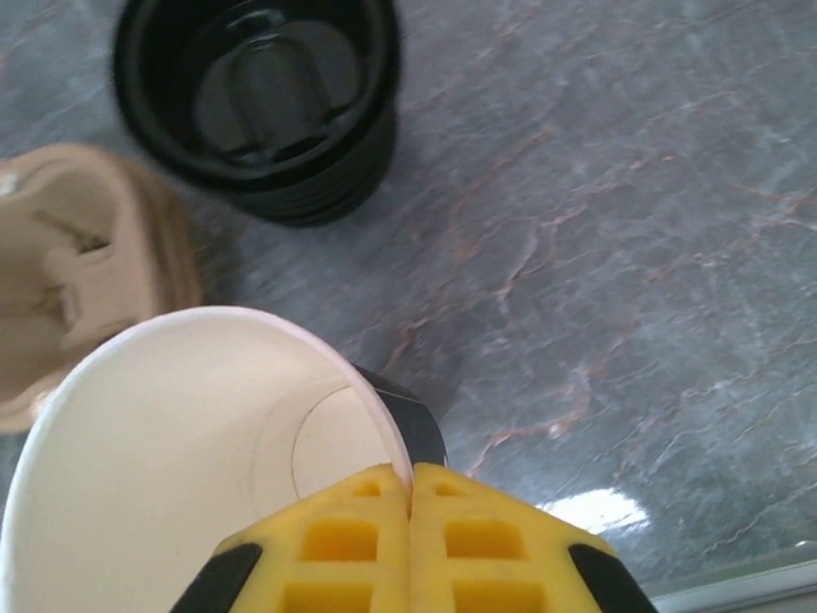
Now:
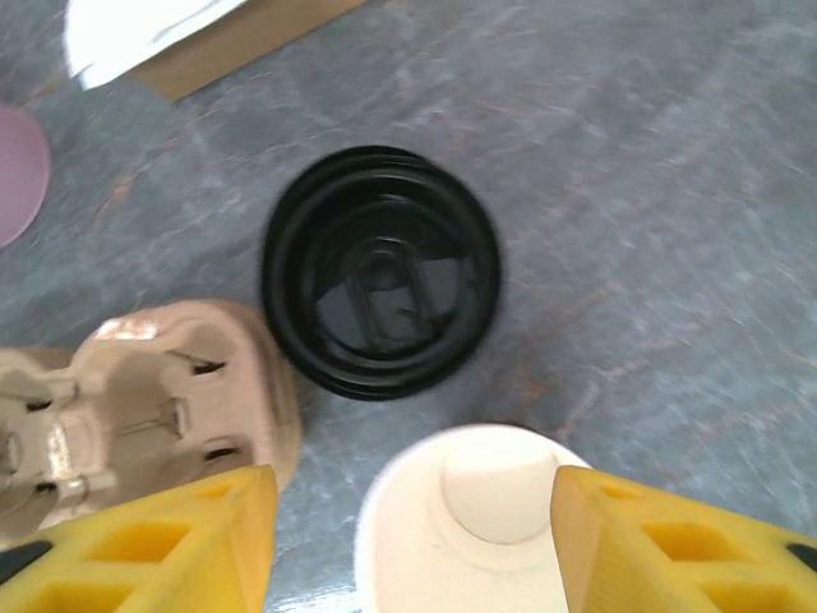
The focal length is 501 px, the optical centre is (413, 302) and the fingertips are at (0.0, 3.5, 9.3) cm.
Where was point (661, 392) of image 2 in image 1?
[606, 239]
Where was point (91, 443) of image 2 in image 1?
out of view
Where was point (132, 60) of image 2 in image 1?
out of view
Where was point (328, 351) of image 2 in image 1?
[200, 149]
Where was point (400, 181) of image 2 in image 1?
out of view
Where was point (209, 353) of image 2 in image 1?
[92, 220]
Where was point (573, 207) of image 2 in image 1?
[501, 47]
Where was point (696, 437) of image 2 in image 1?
[644, 283]
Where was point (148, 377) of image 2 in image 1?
[25, 259]
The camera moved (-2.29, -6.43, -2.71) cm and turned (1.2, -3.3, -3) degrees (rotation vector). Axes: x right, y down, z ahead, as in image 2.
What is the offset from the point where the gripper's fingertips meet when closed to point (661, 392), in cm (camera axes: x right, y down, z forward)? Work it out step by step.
In image 1: (606, 239)
Lens distortion: small
With the camera's turn undone = (606, 239) rotated by (-1.2, 3.3, 3) degrees = (642, 259)
Parallax in y = 259 - 392 = -133 px
Pixels from centre = 259 - 302 = -43 px
Depth = (focal length · move down - pixels from centre · move ahead) / parallax = (501 · (-6.43) - (-43) · (-2.71)) / (-133) = (-3221.43 - 116.53) / (-133) = -3337.96 / (-133) = 25.1 cm
Right of the camera ≈ 12.6 cm
Down from the camera ≈ 4.6 cm
Offset = (right, down, depth) - fingertips = (12.6, 4.6, 25.1) - (0.0, 3.5, 9.3) = (12.6, 1.1, 15.8) cm
Would the fingertips close on that exact spot? no
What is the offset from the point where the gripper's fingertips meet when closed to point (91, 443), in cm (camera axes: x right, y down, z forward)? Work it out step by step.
In image 1: out of view, so can't triangulate
Depth ≈ 23.4 cm
Right of the camera ≈ -15.3 cm
Down from the camera ≈ 6.7 cm
Offset = (right, down, depth) - fingertips = (-15.3, 6.7, 23.4) - (0.0, 3.5, 9.3) = (-15.3, 3.2, 14.1) cm
Would the fingertips close on that exact spot? no
